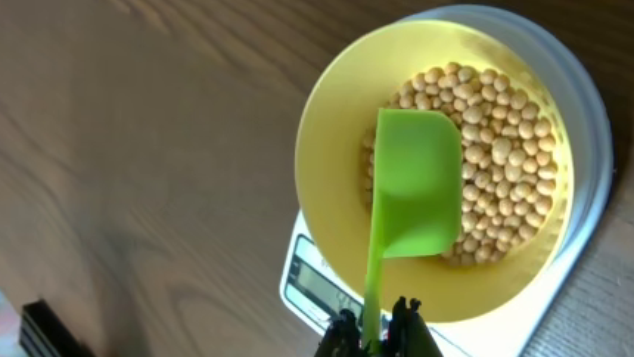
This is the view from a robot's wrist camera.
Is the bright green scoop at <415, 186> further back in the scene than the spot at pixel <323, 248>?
No.

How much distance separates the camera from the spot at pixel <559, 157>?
It's roughly 18.4 centimeters from the lens.

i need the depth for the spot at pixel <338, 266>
Maybe 21.4 centimeters.

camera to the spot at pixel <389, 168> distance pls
The depth is 12.0 centimeters.

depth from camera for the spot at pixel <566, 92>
It's 18.6 centimeters away.

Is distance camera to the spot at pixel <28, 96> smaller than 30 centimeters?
No.

